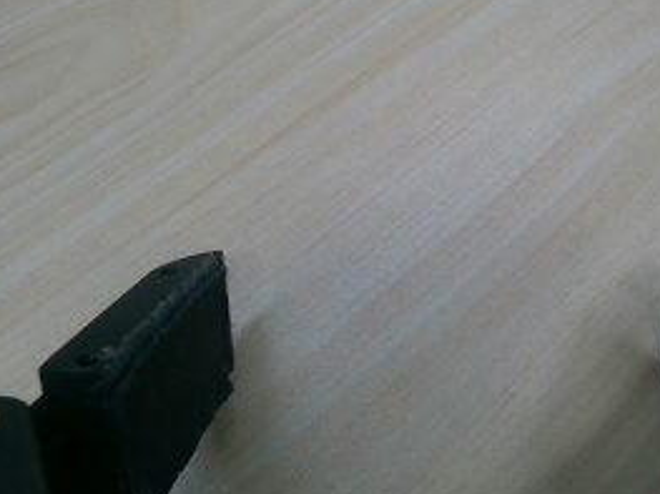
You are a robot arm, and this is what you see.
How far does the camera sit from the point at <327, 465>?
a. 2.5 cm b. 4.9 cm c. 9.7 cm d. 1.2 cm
c
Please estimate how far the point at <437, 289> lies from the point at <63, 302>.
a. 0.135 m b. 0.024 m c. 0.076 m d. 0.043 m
c
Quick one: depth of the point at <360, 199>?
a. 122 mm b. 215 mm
a
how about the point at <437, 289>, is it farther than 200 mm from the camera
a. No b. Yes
a
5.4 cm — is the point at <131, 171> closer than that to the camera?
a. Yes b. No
b
